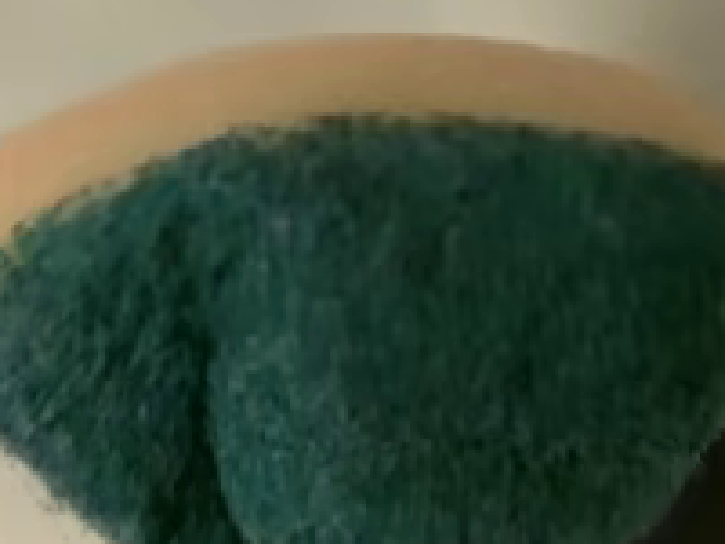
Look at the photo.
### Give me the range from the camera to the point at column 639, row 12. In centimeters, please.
17 centimeters

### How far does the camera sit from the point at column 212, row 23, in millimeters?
172 millimeters

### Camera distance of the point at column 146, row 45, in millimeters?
172 millimeters

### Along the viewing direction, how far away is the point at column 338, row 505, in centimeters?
8 centimeters

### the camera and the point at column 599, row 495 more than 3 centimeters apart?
Yes

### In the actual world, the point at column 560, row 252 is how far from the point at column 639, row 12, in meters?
0.11 meters

